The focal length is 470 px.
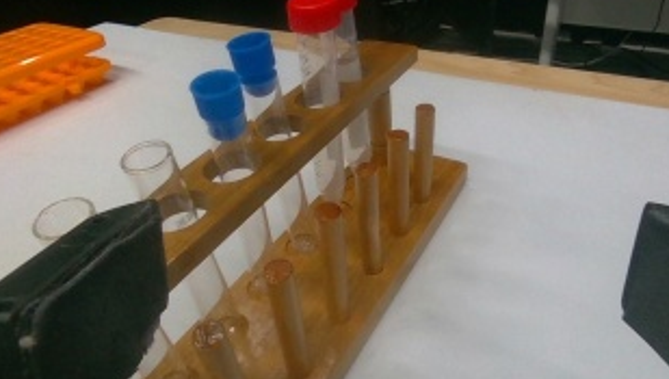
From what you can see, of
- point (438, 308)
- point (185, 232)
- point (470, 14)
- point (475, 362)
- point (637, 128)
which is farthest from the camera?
point (470, 14)

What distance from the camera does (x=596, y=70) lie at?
1.728 meters

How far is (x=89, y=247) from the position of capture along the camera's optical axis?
69mm

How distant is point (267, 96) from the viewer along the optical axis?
178 millimetres

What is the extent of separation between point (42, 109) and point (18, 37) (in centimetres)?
10.3

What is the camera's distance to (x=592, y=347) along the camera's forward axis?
7.58 inches

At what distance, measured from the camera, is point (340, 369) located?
18.9 centimetres

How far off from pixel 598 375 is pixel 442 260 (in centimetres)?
8.6

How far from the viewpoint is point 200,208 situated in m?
0.169

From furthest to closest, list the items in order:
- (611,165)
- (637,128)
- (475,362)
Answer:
(637,128) > (611,165) > (475,362)

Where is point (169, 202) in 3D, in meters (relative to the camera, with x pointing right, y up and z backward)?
(-0.050, -0.004, -0.143)

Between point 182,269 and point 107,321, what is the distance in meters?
0.075

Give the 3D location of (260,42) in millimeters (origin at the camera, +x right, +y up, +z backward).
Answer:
(-27, 54, -172)

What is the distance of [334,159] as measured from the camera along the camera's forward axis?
0.756 feet

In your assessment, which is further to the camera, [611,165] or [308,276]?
[611,165]

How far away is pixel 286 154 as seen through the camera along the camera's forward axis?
18.1cm

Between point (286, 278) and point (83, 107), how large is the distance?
1.272 ft

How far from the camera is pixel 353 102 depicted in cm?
21.4

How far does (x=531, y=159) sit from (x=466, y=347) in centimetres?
15.5

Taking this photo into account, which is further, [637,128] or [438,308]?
[637,128]

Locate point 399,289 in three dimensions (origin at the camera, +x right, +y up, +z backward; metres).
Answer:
(0.032, -0.048, -0.228)

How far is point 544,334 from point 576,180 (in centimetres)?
12.1

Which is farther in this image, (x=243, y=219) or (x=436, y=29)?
(x=436, y=29)
